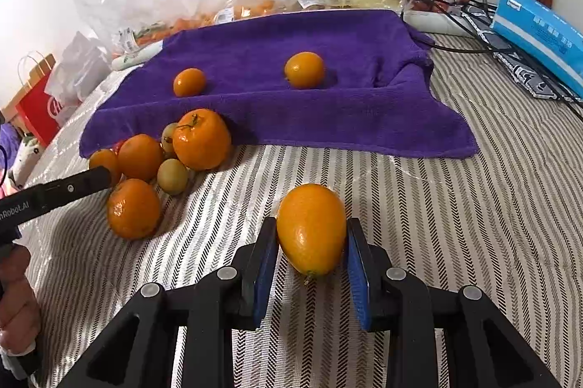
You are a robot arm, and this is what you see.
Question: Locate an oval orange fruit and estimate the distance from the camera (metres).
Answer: (312, 228), 0.099 meters

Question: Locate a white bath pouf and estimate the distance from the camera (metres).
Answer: I can't tell, because I don't see any white bath pouf.

